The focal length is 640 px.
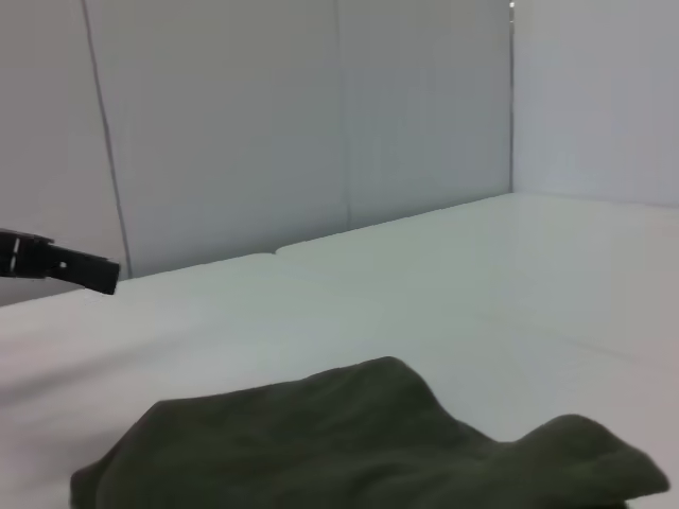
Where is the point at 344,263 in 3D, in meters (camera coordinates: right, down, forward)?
(-0.002, 0.010, 0.892)

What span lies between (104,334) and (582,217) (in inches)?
30.26

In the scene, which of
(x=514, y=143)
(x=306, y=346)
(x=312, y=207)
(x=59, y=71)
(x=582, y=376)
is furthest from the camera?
(x=514, y=143)

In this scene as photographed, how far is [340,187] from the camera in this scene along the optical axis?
1091 mm

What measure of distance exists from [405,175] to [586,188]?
0.331m

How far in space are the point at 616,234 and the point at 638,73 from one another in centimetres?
29.7

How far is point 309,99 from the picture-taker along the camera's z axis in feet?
3.368

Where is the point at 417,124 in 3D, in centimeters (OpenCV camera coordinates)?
(12.9, -23.7, 115.8)

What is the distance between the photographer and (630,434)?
1.377 feet

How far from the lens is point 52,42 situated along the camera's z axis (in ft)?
2.641

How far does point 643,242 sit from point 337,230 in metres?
0.474

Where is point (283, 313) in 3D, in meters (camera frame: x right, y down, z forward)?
(-0.068, 0.062, 0.700)

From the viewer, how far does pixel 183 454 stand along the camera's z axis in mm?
351

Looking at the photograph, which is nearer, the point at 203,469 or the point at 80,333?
the point at 203,469

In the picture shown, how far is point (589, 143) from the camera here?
1150 millimetres

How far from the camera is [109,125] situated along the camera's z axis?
862mm

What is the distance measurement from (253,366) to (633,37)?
85.2 centimetres

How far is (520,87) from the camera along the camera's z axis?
122.9cm

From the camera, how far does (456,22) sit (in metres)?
1.162

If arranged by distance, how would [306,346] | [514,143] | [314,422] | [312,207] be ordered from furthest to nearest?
[514,143] > [312,207] > [306,346] > [314,422]

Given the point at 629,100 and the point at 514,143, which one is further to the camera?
the point at 514,143

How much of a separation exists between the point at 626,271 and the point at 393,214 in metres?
0.481

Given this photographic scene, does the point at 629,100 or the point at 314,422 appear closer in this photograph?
the point at 314,422
